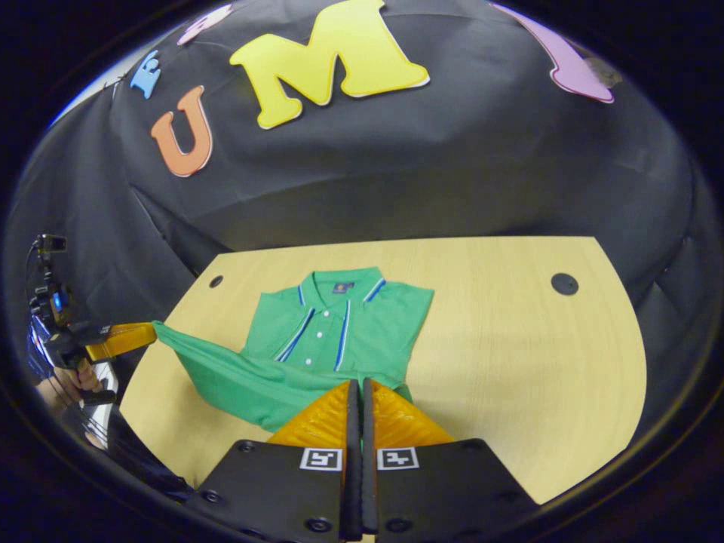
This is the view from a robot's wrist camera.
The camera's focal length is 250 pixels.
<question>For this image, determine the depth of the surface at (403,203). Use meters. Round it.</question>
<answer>0.46</answer>
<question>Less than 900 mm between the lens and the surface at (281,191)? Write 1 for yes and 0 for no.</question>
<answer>1</answer>
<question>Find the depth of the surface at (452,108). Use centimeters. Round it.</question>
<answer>28</answer>
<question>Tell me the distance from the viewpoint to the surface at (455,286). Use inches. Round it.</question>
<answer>15</answer>
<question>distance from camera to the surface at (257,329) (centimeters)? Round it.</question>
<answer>42</answer>
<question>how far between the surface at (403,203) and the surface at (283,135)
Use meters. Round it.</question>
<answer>0.30</answer>
